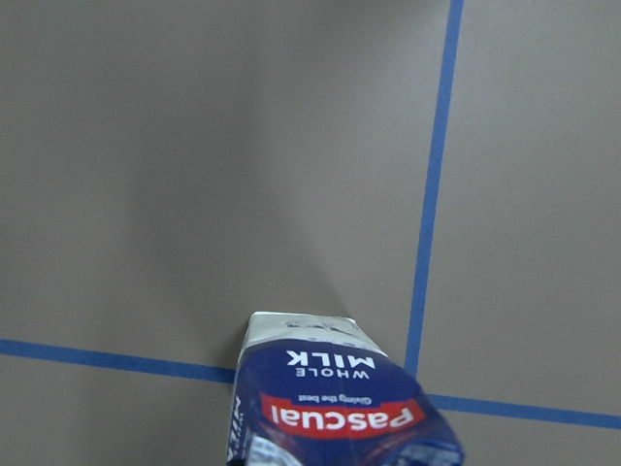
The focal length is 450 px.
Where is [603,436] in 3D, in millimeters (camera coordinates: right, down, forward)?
(225, 154, 345)

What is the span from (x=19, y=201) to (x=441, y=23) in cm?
32.6

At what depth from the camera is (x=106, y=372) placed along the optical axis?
30.5 centimetres

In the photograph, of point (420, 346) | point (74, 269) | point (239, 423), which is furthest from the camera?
point (420, 346)

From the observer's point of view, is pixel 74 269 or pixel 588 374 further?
pixel 588 374

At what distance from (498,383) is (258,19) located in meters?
0.319

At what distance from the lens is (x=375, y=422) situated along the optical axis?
17.6cm

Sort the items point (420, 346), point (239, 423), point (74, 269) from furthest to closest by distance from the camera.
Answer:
point (420, 346)
point (74, 269)
point (239, 423)

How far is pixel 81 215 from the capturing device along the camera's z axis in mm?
306

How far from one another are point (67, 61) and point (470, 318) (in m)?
0.338

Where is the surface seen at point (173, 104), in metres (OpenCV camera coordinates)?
(-0.096, -0.091, 0.315)

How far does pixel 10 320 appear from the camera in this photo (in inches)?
11.76

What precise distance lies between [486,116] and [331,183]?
0.130 metres

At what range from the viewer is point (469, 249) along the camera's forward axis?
33.6 cm

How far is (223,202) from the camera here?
0.317 meters

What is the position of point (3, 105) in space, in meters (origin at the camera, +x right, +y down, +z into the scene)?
(-0.207, -0.088, 0.302)

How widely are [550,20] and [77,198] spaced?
0.375 meters

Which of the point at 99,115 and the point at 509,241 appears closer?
the point at 99,115

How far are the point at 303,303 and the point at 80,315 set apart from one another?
15.1cm

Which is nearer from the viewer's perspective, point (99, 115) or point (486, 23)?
point (99, 115)

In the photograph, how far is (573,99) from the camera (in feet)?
1.146

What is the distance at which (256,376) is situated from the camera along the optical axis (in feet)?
0.643

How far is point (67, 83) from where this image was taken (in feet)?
1.006
